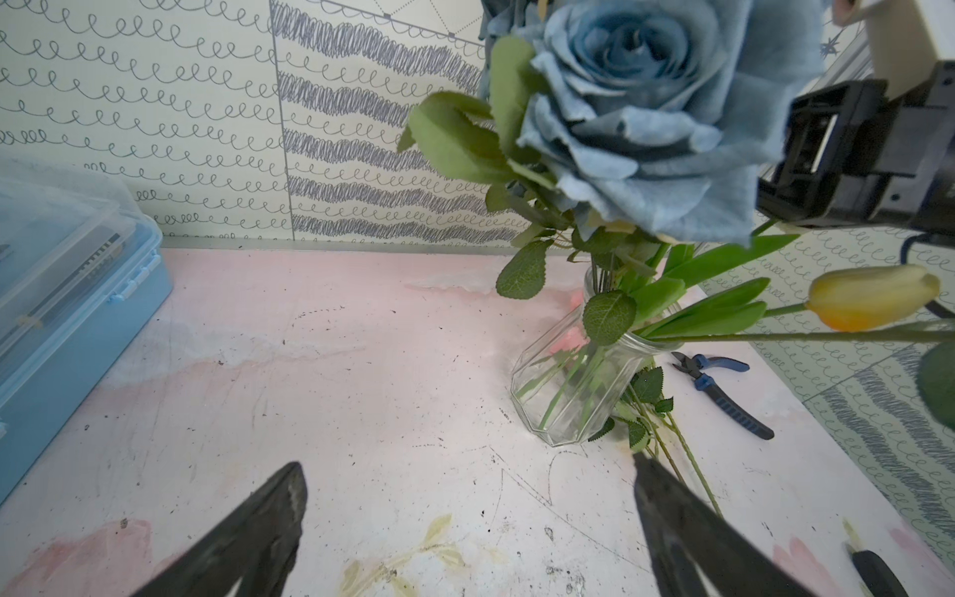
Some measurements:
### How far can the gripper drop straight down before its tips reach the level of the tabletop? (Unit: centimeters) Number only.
24.2

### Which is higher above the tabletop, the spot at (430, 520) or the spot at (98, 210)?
spot at (98, 210)

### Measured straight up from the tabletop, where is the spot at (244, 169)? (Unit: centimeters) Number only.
8.4

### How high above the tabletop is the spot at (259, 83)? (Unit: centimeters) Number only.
18.0

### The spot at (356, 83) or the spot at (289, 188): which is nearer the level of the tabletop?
spot at (289, 188)

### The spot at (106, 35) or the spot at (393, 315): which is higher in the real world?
spot at (106, 35)

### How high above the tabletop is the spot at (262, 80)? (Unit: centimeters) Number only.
18.4

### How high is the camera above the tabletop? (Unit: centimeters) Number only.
34.2

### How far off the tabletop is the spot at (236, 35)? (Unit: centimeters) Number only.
21.7

